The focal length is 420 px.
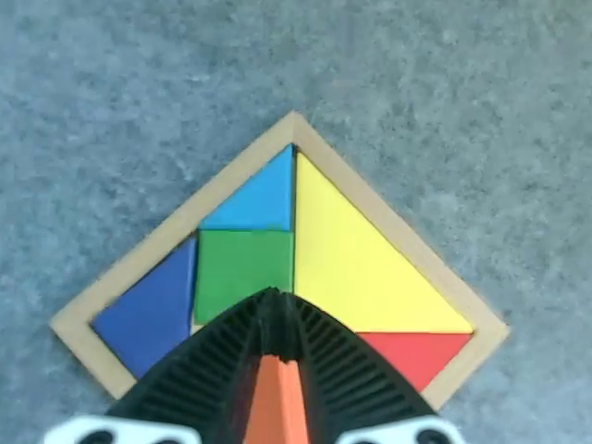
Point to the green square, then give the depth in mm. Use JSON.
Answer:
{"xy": [242, 275], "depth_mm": 154}

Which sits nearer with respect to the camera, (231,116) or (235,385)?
(235,385)

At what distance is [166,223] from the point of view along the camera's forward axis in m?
0.155

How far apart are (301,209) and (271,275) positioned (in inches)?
1.08

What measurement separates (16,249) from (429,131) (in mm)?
170

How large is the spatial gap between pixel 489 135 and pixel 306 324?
0.400 ft

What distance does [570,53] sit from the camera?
0.615ft

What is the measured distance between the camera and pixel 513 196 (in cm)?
17.6

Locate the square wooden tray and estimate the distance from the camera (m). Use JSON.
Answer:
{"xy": [186, 226], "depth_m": 0.156}

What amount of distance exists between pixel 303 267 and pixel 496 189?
8.8 cm

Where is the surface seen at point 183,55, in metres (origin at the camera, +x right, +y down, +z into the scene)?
(-0.050, -0.069, 0.172)

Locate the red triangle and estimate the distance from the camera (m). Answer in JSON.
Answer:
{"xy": [416, 356], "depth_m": 0.155}

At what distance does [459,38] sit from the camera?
18.4 cm

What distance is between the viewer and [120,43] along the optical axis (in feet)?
0.561

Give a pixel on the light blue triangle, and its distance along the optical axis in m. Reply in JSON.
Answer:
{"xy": [260, 198], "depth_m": 0.159}

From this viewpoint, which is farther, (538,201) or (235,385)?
(538,201)

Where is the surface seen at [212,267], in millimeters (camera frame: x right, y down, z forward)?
(-35, 17, 153)

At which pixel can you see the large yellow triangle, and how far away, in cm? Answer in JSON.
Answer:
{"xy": [355, 259], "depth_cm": 15.9}

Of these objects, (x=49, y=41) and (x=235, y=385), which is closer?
(x=235, y=385)

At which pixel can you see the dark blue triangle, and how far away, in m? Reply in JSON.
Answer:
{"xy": [148, 315], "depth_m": 0.150}

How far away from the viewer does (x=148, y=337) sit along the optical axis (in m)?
0.149

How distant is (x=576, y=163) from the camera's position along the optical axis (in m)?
0.180

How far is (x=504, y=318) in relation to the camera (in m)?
0.169
